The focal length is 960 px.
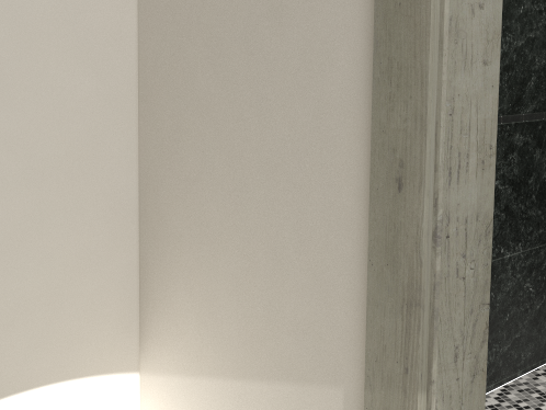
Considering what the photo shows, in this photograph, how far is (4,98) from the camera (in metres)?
2.22

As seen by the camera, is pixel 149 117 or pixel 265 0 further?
pixel 149 117

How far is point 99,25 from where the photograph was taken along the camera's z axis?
7.65ft

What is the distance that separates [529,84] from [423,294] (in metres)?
2.20

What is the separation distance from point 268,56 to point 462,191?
22.0 inches

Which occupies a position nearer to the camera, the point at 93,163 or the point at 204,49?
the point at 204,49

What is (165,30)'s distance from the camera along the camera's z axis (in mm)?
2285

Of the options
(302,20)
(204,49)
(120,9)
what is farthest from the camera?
(120,9)

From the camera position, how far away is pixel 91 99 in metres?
2.35

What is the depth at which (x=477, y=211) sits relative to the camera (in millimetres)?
1615

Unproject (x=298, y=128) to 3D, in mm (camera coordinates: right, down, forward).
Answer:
(49, -145, 1867)

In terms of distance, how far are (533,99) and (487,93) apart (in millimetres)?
2128

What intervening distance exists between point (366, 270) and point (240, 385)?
1.79 feet

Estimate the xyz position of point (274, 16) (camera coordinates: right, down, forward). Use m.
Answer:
(0.00, -0.37, 1.90)

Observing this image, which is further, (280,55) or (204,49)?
(204,49)

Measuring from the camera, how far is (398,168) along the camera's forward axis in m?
1.60

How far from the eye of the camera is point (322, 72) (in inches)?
70.2

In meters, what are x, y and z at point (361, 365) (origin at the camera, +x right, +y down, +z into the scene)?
(0.16, 0.29, 1.77)

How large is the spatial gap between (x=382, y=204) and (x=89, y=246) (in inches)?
38.1

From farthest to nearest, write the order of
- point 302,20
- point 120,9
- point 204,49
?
point 120,9
point 204,49
point 302,20

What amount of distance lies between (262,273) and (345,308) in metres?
0.28

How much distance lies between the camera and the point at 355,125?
5.63 ft

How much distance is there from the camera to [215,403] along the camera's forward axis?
2247 mm
